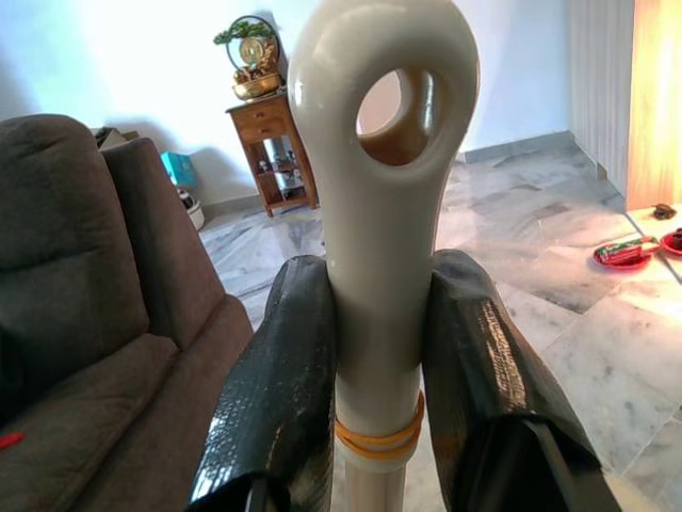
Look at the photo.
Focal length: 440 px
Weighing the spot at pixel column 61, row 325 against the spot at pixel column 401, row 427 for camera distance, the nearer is the spot at pixel column 401, row 427.
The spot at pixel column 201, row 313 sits 33.9 inches from the camera.
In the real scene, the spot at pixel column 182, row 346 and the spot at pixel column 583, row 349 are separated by 38.0 inches, point to point.
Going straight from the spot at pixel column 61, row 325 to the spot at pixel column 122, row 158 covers 12.3 inches.
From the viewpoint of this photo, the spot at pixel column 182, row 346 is 31.9 inches away.
